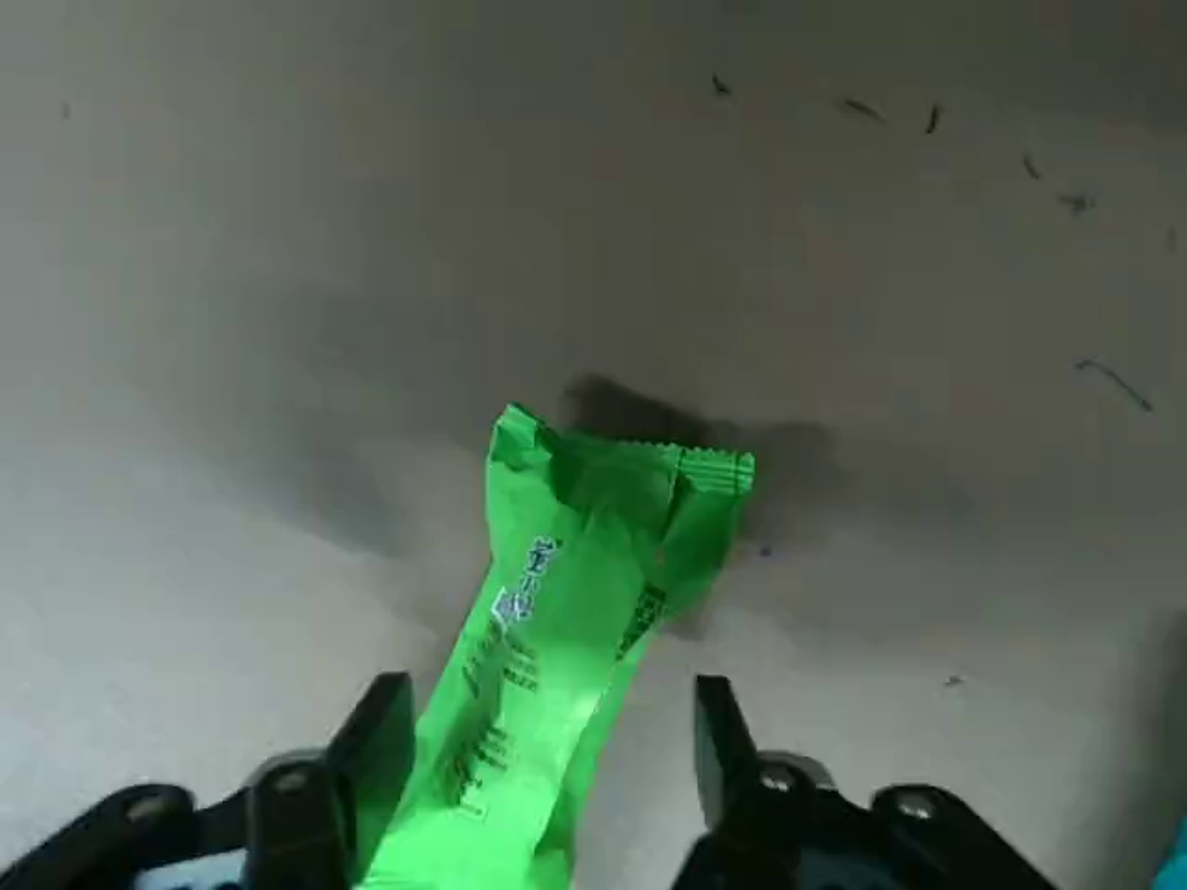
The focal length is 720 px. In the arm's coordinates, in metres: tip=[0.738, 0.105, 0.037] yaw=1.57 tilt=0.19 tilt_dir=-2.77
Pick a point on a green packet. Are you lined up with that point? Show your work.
Green packet: at (612, 533)
Where the gripper would land: (556, 699)
Gap right in the picture ≈ 0.013 m
Gap up in the picture ≈ 0.037 m
Picture right, in the arm's axes = (cos(yaw), sin(yaw)) = (cos(1.57), sin(1.57)) = (0.001, 1.000)
Picture up, in the arm's axes = (-sin(yaw), cos(yaw)) = (-1.000, 0.001)
Move = gap right * picture right + gap up * picture up = 0.013 * (0.001, 1.000) + 0.037 * (-1.000, 0.001) = (-0.037, 0.013) m
Goal = tip + move = (0.738, 0.105) + (-0.037, 0.013) = (0.701, 0.118) m
Distance to move = sqrt((-0.037)^2 + 0.013^2) = 0.039 m
Lined up (within 0.02 m)? 0.039 >= 0.02, so no
